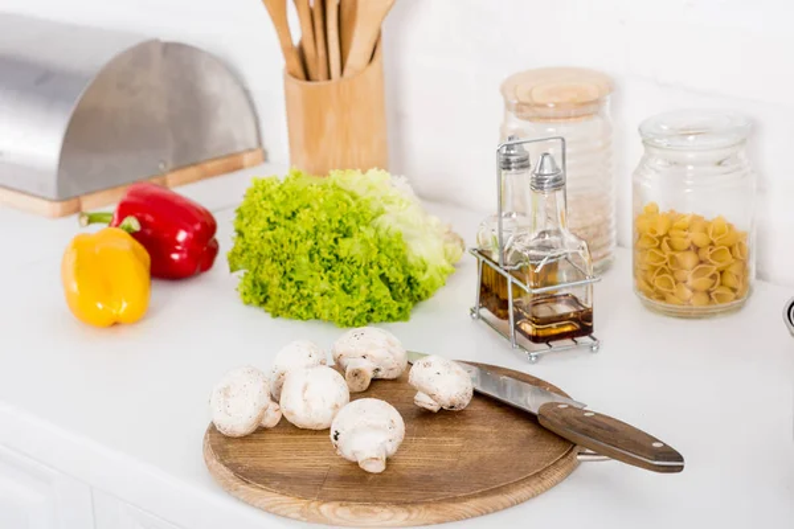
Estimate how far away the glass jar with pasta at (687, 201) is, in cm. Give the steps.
Edges: (693, 110), (693, 317)
True size ≈ 18.0 cm
Size in pixels = 317 − 110 = 207 px
Focal length ≈ 1810 px
Distance from the camera = focal length × true size / size in pixels = 1810 × 18.0 / 207 = 157.4 cm
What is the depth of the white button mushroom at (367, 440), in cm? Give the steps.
Edges: (336, 414), (397, 450)
True size ≈ 5.1 cm
Size in pixels = √((397 − 336)² + (450 − 414)²) = 71 px
Distance from the camera = focal length × true size / size in pixels = 1810 × 5.1 / 71 = 130.0 cm
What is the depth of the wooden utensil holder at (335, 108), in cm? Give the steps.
Edges: (380, 39), (380, 168)
True size ≈ 13.0 cm
Size in pixels = 168 − 39 = 129 px
Distance from the camera = focal length × true size / size in pixels = 1810 × 13.0 / 129 = 182.4 cm
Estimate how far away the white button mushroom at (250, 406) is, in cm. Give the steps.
Edges: (211, 423), (276, 403)
True size ≈ 5.1 cm
Size in pixels = √((276 − 211)² + (423 − 403)²) = 68 px
Distance from the camera = focal length × true size / size in pixels = 1810 × 5.1 / 68 = 135.8 cm
